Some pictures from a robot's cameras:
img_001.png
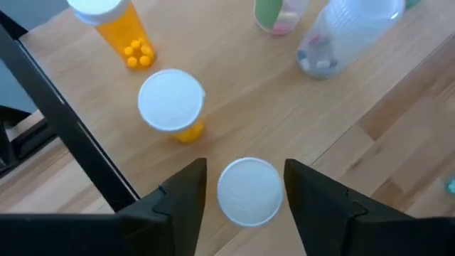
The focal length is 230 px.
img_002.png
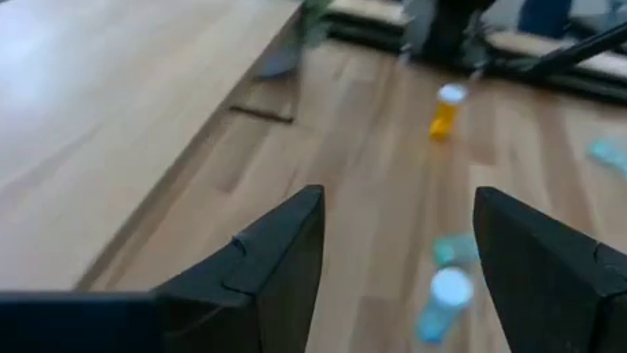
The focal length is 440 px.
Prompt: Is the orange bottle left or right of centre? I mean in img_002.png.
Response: right

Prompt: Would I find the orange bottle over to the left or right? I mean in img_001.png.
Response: left

